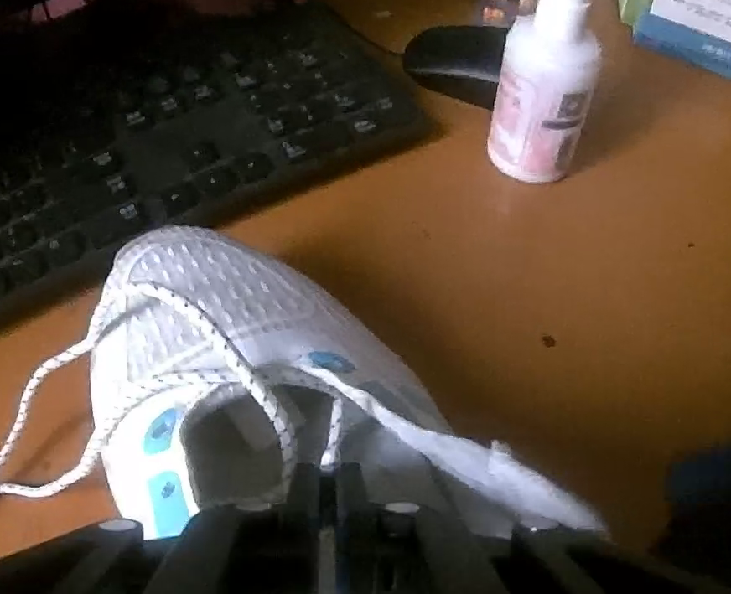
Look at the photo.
1. Give me the range from the camera to the spot at pixel (34, 524).
A) 13.5 centimetres B) 20.2 centimetres
B
2. Is the camera closer to the spot at pixel (178, 126) than to the spot at pixel (524, 397)?
A) Yes B) No
B
3. Not the pixel distance, the real one: how far is the spot at pixel (34, 524) from the spot at pixel (394, 209)?
A) 12.3 centimetres B) 20.9 centimetres
B
4. Measure the straight-line distance from the spot at pixel (178, 126) to the spot at pixel (406, 353).
A) 15.8 centimetres B) 33.9 centimetres C) 7.4 centimetres D) 72.9 centimetres
A
5. Along the viewing direction, how far away is the spot at pixel (406, 353)?
A) 24.8 centimetres B) 35.2 centimetres
A
6. what's the real distance the spot at pixel (120, 183) to the spot at pixel (476, 90)
A) 9.2 centimetres B) 19.5 centimetres
B
